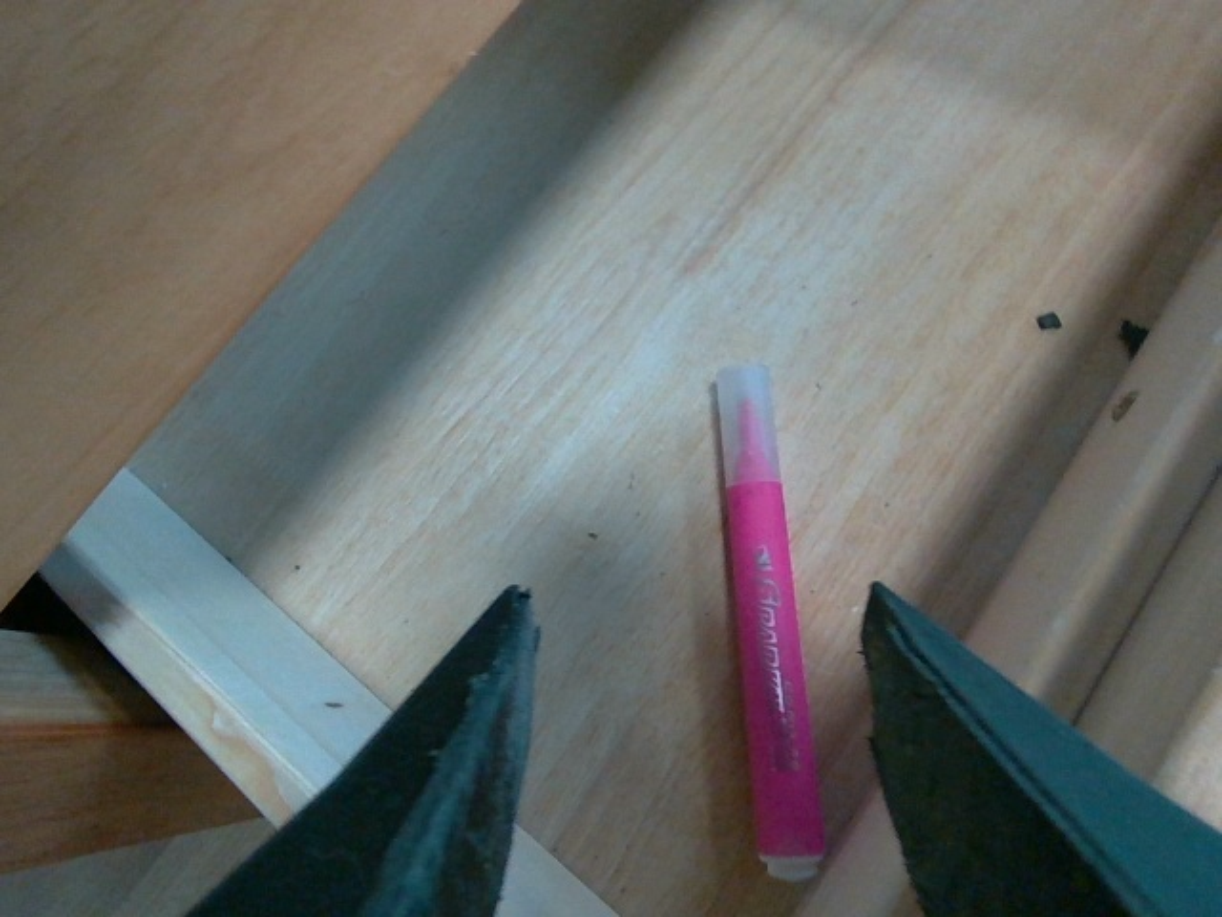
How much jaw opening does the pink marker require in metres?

0.016

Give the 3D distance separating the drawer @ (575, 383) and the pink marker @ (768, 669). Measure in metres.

0.107

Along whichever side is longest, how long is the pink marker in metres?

0.141

